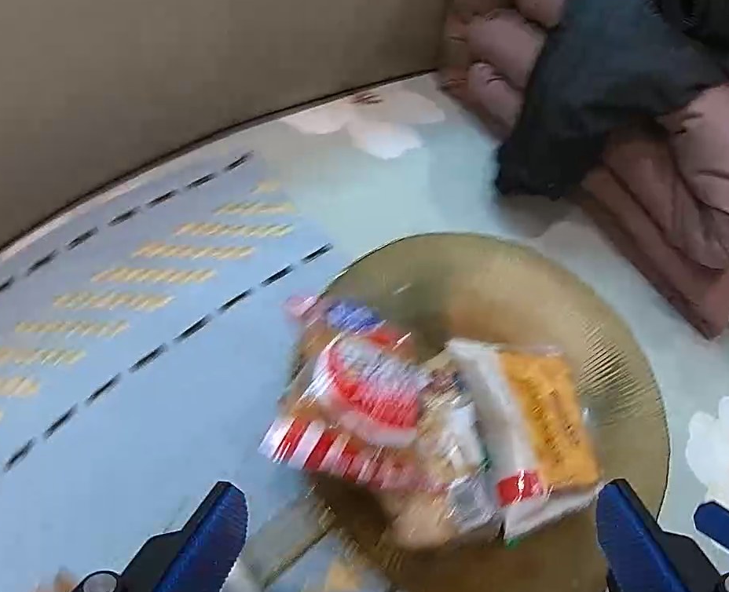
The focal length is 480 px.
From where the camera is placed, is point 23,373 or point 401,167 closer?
point 23,373

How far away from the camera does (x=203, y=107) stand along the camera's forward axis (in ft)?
1.359

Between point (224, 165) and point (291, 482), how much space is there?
0.975 feet

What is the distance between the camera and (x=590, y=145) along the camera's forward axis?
15.98 inches

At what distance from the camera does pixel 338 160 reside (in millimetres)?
490

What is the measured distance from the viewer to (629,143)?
43.8 cm

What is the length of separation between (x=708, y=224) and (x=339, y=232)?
36.8cm

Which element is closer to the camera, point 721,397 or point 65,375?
point 65,375

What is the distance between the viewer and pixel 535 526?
278 millimetres

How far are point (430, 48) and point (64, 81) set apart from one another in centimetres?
46.3

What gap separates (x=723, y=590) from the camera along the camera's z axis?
0.052 m

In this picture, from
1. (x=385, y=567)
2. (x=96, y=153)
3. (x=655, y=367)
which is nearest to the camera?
(x=385, y=567)

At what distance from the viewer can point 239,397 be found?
1.073 feet

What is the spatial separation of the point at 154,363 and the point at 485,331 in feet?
0.842

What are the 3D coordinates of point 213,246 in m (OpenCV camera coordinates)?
(-0.126, -0.043, 0.391)

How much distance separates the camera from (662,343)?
1.530 feet

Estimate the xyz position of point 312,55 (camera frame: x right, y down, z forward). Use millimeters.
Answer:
(-60, -256, 468)
